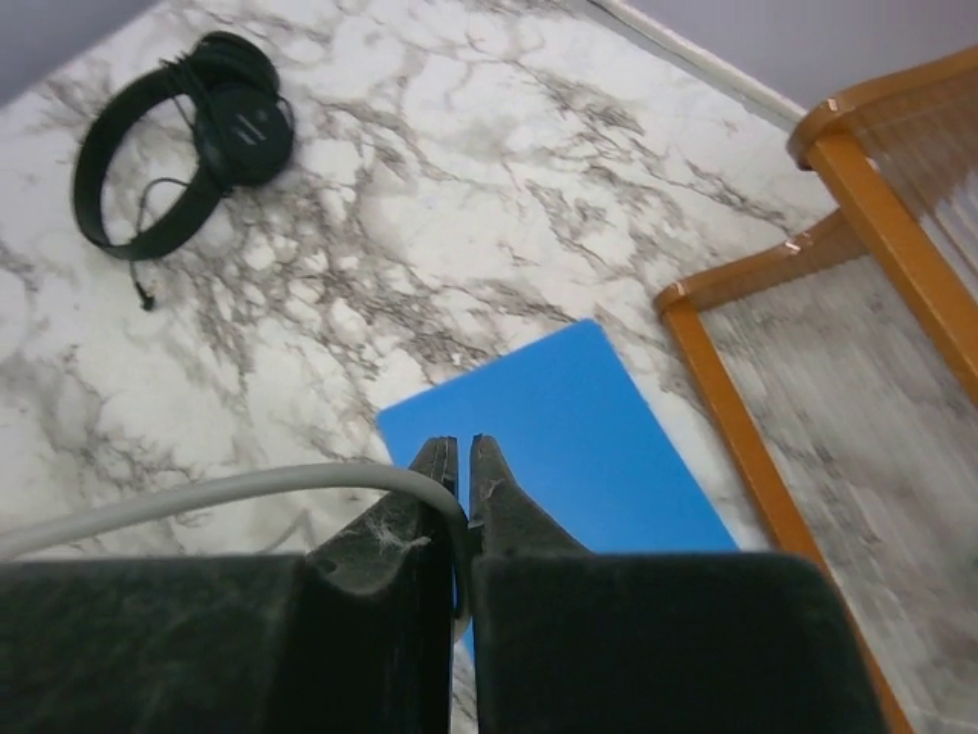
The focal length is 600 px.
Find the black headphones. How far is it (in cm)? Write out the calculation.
Position in the image: (242, 126)
Edges: (76, 222), (277, 75)
Size in pixels = √((277 - 76)² + (222 - 75)²) = 249 px
Actual size ≈ 18.7 cm
Depth = focal length · actual size / size in pixels = 600 · 18.7 / 249 = 45.1 cm
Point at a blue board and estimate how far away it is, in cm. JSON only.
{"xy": [586, 447], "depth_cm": 37.1}
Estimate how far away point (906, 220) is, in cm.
24.6
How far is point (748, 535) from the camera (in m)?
0.353
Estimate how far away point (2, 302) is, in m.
0.446
